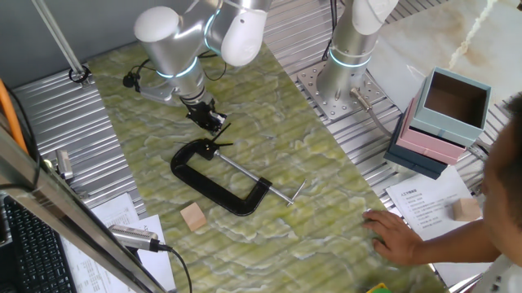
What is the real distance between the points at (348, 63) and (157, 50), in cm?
57.9
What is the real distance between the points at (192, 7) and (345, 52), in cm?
48.6
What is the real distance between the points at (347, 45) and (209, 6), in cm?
44.1
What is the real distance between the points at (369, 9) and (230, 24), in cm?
38.7
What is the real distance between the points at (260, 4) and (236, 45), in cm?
9.1
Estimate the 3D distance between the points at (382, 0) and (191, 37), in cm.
47.8
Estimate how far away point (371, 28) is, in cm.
99.4
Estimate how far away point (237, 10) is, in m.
0.731
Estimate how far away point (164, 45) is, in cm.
77.6
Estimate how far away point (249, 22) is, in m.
0.740
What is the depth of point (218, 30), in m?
0.762
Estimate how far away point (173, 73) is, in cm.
84.7
